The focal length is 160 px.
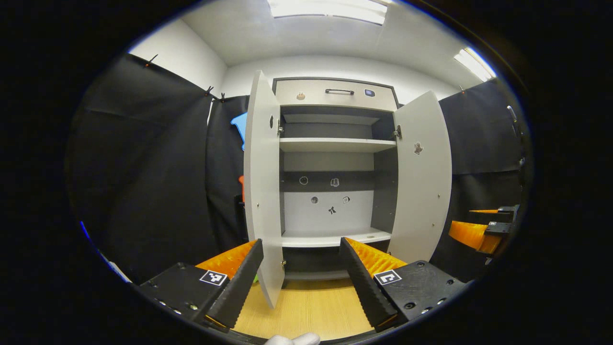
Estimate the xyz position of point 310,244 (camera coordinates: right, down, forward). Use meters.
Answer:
(0.021, 0.286, 0.508)

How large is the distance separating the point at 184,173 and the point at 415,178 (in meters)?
1.07

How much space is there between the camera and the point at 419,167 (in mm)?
361

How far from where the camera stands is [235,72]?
124.1cm

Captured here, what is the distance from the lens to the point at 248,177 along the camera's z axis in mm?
252

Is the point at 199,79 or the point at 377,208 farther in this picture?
the point at 199,79

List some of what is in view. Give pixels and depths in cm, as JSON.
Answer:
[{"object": "dark handle", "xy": [339, 91], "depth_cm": 47.5}, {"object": "pale grey shoe cabinet", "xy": [335, 143], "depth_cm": 52.1}]

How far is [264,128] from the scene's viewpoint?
0.32 meters

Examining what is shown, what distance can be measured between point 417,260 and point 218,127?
1.25m

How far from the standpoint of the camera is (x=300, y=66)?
4.031ft

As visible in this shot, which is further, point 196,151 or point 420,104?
point 196,151

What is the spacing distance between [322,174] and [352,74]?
1322 millimetres

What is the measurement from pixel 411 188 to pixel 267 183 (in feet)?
1.42

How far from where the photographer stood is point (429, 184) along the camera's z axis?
0.32 metres

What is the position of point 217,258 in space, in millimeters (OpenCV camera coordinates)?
(-71, 77, 93)

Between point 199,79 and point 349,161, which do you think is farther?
point 199,79

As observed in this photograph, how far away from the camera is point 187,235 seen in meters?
0.63

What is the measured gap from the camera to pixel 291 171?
0.73m
